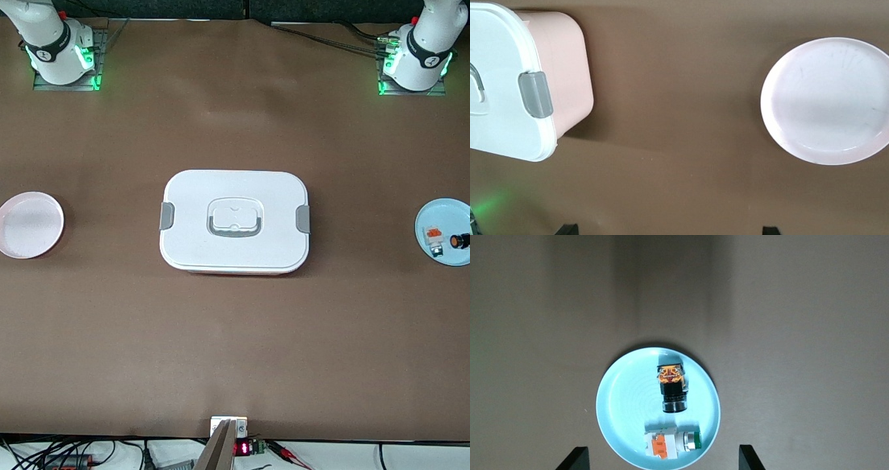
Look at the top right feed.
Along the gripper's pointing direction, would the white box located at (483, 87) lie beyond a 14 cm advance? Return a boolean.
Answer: True
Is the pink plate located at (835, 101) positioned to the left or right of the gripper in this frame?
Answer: right
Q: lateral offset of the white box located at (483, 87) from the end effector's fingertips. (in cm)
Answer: 29.9 left
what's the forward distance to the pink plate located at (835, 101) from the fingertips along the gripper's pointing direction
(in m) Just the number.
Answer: 0.273
